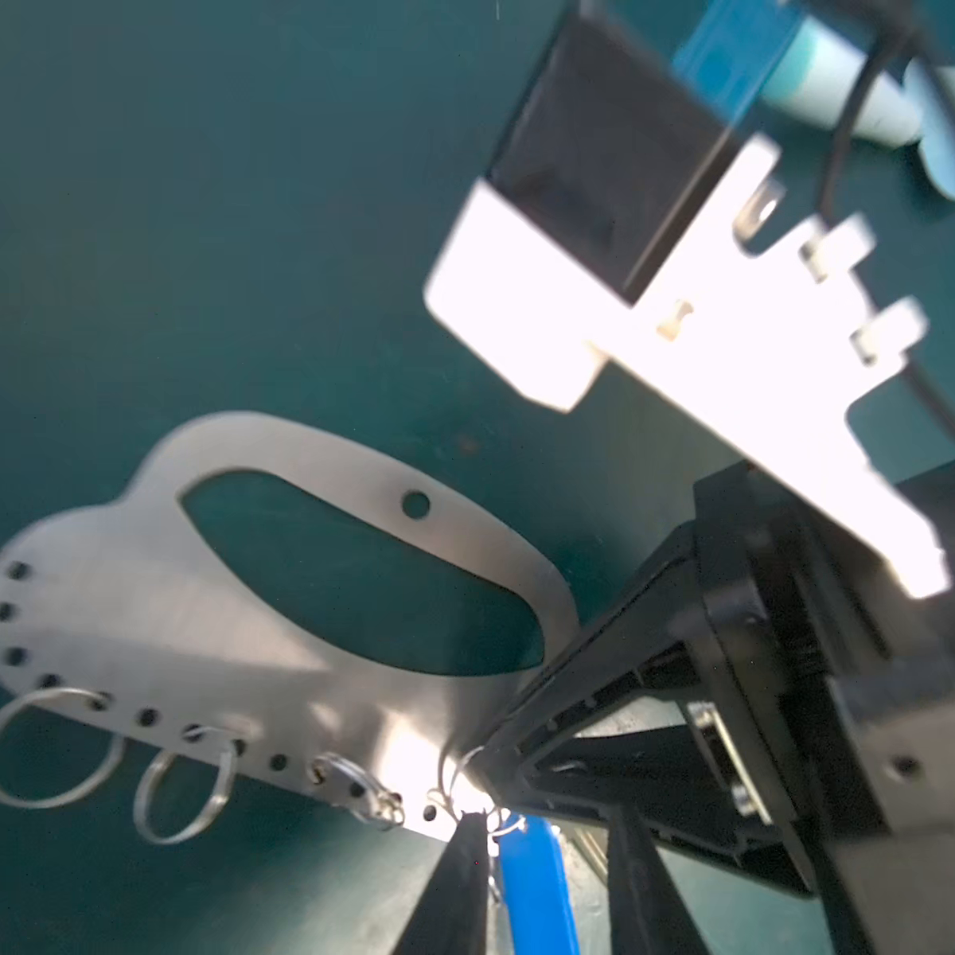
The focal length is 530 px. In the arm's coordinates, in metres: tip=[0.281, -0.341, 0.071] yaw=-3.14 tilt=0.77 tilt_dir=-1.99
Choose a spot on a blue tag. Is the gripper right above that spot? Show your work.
Blue tag: at (535, 886)
Spot straight below the gripper: (464, 775)
Offset right in the image ~ 0.016 m
Offset up in the image ~ -0.023 m
Image right, in the arm's axes = (cos(yaw), sin(yaw)) = (cos(-3.14), sin(-3.14)) = (-1.000, -0.002)
Image up, in the arm's axes = (-sin(yaw), cos(yaw)) = (0.002, -1.000)
Move = offset right * image right + offset up * image up = 0.016 * (-1.000, -0.002) + (-0.023) * (0.002, -1.000) = (-0.016, 0.023) m
Goal = tip + move = (0.281, -0.341) + (-0.016, 0.023) = (0.265, -0.318) m
Length of the move = sqrt((-0.016)**2 + 0.023**2) = 0.028 m
Lined up (within 0.02 m)? 0.028 >= 0.02, so no
